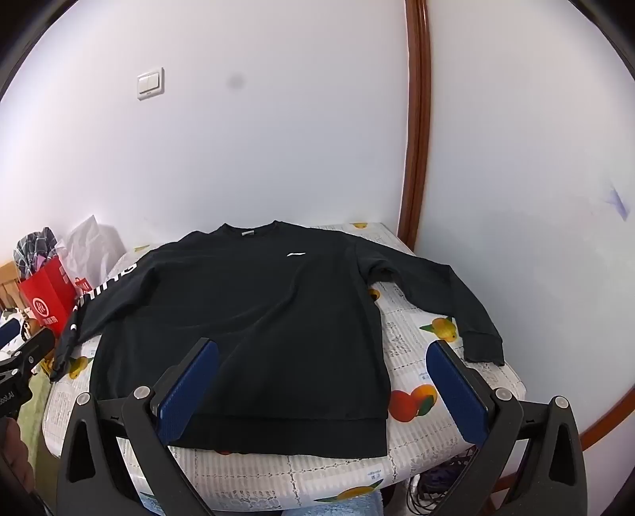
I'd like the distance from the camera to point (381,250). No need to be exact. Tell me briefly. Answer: The depth of point (381,250) is 624 mm.
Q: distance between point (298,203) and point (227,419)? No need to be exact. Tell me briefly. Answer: The vector from point (298,203) to point (227,419) has a length of 657 mm.
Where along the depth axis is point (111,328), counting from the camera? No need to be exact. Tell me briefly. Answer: Point (111,328) lies at roughly 385 mm from the camera.
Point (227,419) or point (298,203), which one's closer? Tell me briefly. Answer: Point (298,203) and point (227,419) differ in depth, and the closer of them is point (227,419).
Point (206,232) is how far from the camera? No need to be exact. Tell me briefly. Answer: Point (206,232) is at a depth of 758 mm.
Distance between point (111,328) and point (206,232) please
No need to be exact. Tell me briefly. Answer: In the real scene, point (111,328) and point (206,232) are separated by 458 mm, point to point.
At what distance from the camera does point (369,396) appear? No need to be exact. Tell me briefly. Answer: In camera coordinates, point (369,396) has a depth of 293 mm.
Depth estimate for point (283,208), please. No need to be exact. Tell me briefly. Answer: The distance between the lens and point (283,208) is 772 mm.
